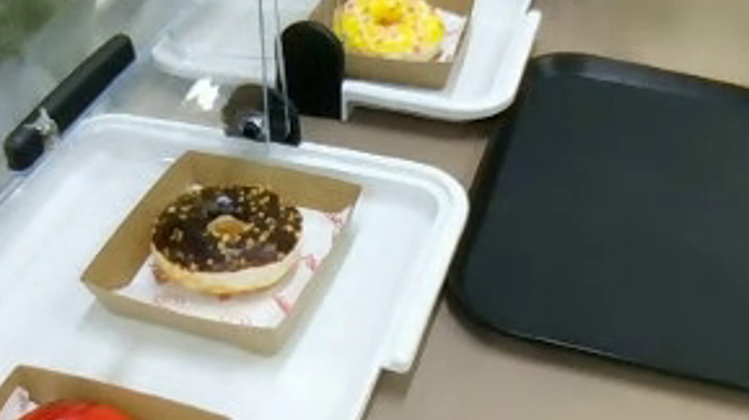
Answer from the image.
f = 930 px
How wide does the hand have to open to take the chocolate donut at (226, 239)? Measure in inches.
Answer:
3.6 inches
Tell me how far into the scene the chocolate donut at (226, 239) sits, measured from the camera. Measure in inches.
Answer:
22.6 inches
